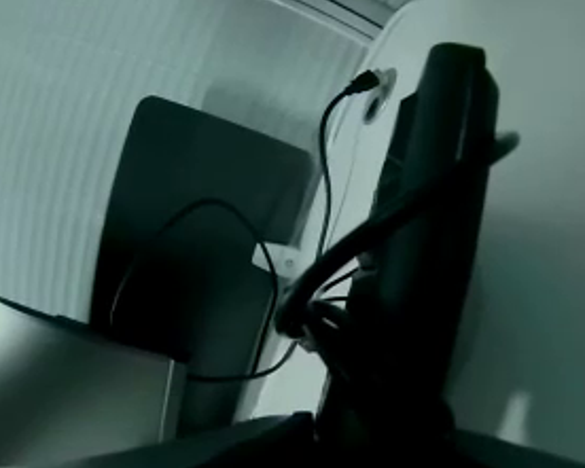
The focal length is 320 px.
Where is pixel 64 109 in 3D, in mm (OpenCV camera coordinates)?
(-332, -182, 414)

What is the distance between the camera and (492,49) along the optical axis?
16.3cm

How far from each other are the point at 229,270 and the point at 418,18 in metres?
0.374

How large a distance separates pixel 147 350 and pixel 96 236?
25.9 cm

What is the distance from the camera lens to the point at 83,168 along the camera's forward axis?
0.435m

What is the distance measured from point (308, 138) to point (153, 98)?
0.723 ft

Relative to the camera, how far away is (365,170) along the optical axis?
0.300m

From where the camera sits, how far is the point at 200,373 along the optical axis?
44.6 cm

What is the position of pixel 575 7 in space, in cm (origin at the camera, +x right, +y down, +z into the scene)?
(13.4, -11.8, 10.4)

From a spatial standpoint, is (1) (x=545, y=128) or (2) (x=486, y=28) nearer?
(1) (x=545, y=128)

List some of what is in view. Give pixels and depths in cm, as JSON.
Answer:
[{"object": "keyboard", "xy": [431, 206], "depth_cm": 8.8}]

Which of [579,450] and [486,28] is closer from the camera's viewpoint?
[579,450]

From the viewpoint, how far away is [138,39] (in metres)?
0.414

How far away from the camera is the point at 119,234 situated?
39.0cm

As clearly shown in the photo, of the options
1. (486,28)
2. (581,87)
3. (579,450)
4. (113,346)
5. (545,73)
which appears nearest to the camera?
(579,450)

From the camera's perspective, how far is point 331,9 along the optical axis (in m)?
0.422

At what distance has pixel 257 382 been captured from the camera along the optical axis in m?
0.436

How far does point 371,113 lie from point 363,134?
0.080ft
